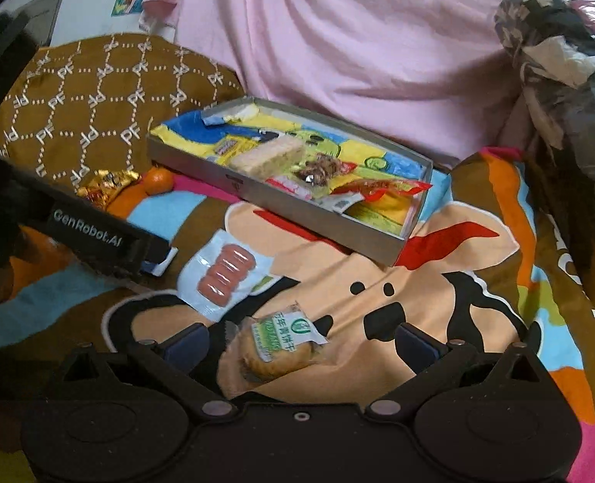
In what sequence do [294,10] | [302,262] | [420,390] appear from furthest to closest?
[294,10] > [302,262] > [420,390]

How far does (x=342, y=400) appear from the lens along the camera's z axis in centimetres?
14.5

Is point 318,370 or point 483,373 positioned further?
point 318,370

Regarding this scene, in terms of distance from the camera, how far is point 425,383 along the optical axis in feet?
0.206

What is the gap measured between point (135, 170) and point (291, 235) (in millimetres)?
252

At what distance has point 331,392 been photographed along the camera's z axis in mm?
151

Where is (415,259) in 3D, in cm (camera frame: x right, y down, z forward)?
(12.8, 1.8, 29.3)

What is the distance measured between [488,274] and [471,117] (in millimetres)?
392

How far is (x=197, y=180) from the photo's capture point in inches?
13.24

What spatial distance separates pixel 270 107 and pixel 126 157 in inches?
11.01

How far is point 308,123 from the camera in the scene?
1.596ft

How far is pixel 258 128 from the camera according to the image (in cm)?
46.9

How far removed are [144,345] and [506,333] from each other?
233 millimetres

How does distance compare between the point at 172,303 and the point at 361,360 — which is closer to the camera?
the point at 361,360

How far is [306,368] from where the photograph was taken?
17.5 cm

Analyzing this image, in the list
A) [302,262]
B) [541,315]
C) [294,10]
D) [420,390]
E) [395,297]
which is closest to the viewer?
[420,390]

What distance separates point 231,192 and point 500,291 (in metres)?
0.293

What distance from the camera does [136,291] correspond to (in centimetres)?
21.9

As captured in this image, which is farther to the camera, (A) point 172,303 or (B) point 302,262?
(B) point 302,262

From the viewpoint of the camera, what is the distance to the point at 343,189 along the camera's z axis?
295 mm

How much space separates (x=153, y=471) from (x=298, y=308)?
184 millimetres

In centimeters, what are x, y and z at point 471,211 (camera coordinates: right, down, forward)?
(20.4, -3.7, 29.3)

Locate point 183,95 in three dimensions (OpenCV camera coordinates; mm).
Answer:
(-190, -245, 410)
